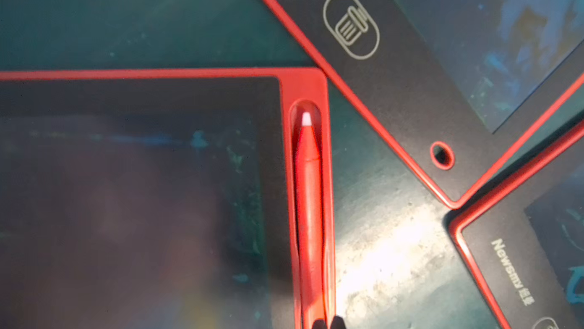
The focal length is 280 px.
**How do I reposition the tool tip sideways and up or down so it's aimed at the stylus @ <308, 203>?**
Left by 0.7 centimetres; up by 3.2 centimetres

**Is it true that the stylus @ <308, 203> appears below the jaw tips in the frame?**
No

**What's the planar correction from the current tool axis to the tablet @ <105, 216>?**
Left by 7.3 centimetres; up by 3.2 centimetres

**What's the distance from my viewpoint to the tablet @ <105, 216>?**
~9.2 centimetres

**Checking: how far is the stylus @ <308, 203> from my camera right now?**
~9.8 centimetres

